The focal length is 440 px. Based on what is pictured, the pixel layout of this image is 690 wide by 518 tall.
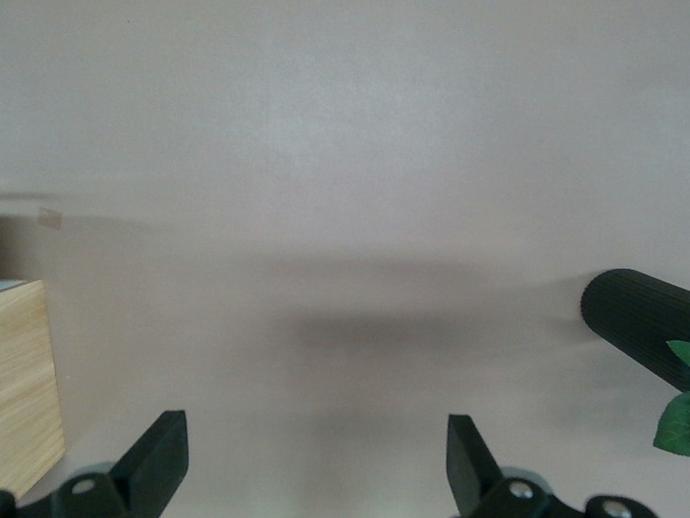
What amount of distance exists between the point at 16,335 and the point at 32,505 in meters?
0.543

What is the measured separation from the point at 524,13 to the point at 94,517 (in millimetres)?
597

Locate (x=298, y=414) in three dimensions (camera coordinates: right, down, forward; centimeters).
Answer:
(-6.4, 21.5, 60.9)

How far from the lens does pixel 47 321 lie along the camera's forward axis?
590 mm

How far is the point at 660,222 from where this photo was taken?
551 millimetres

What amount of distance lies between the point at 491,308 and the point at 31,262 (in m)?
0.604

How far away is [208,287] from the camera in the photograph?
22.73 inches

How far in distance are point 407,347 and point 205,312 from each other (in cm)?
27.1

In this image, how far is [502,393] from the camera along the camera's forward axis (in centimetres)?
59.7

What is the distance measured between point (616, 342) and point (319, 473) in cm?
42.7

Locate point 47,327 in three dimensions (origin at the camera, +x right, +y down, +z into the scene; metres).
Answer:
(-0.398, 0.092, 0.590)

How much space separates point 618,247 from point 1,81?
31.10 inches

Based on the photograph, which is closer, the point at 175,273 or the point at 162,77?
the point at 162,77

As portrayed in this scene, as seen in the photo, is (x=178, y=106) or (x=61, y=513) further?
(x=178, y=106)

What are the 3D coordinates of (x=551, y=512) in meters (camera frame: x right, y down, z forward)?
(0.047, 0.058, 0.099)

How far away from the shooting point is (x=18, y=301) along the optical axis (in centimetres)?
54.1

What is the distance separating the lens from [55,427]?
60.7 cm

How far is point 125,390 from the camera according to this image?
0.608 meters

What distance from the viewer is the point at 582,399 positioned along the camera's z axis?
1.960 feet

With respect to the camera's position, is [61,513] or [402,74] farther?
[402,74]

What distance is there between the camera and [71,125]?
1.780 ft
